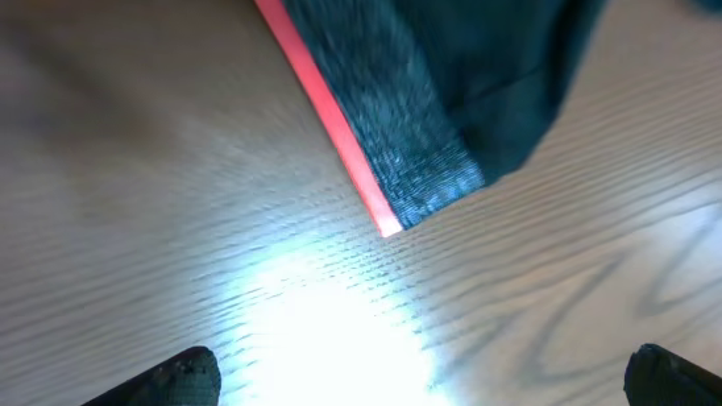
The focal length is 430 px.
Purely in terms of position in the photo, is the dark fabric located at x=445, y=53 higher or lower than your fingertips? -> In the photo, the dark fabric located at x=445, y=53 appears higher than the fingertips.
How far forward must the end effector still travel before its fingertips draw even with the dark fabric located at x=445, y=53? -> 13.1 cm more.
